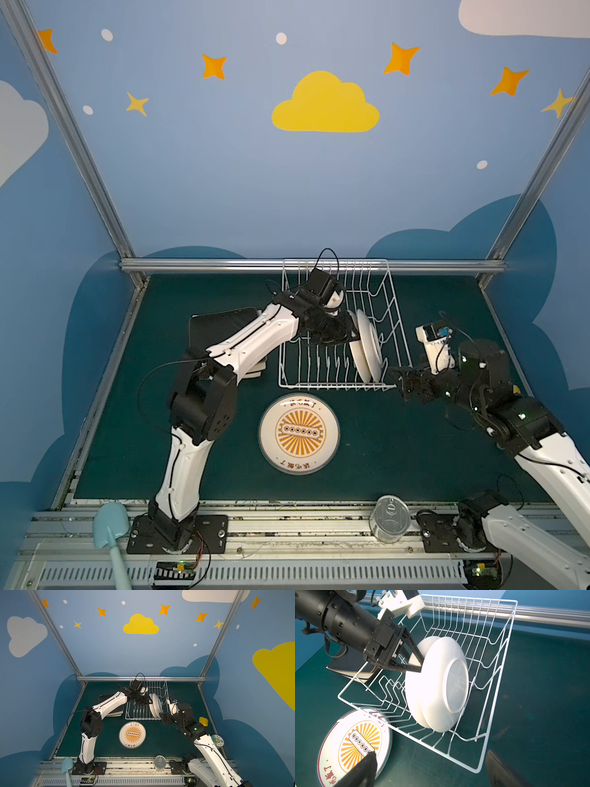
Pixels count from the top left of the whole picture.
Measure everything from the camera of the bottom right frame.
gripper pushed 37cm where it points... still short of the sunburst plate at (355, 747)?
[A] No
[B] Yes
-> A
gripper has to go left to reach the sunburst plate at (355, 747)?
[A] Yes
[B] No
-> A
